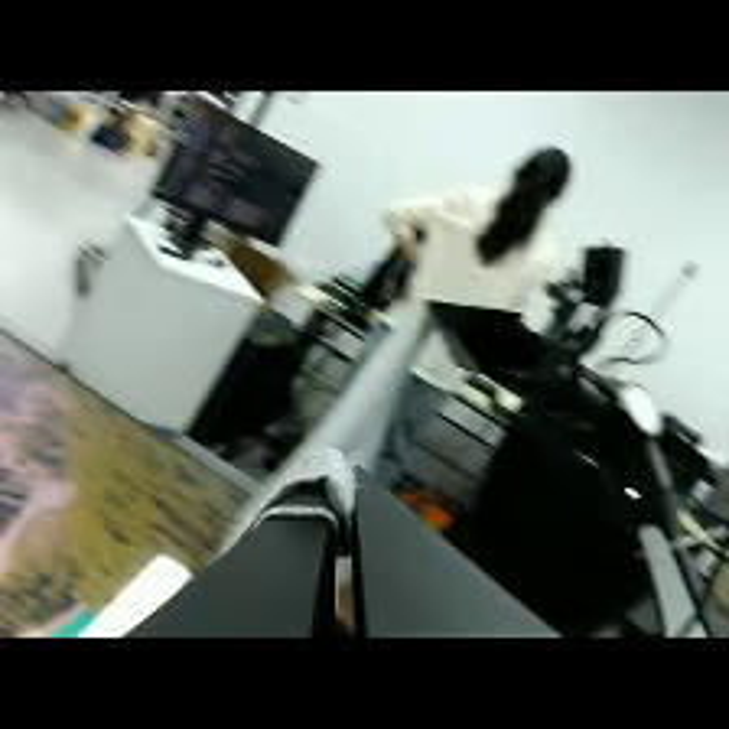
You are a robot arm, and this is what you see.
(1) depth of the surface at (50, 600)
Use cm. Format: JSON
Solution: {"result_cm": 88.6}
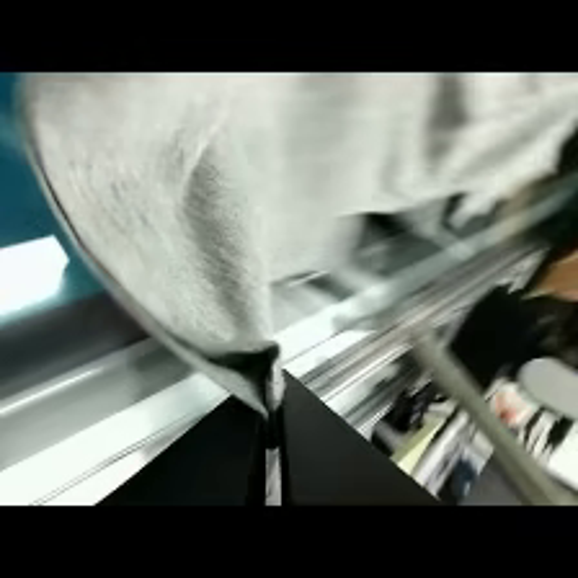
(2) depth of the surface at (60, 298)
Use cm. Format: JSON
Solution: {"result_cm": 25.0}
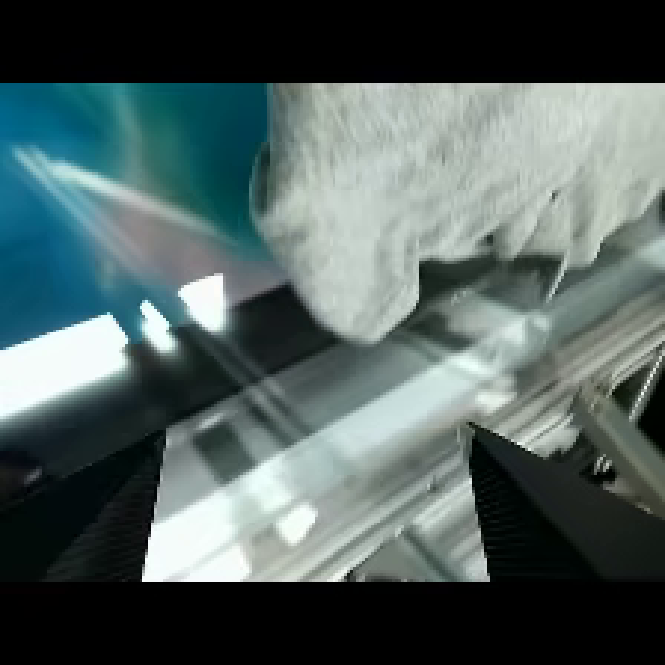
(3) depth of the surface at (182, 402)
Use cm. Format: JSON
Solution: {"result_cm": 26.1}
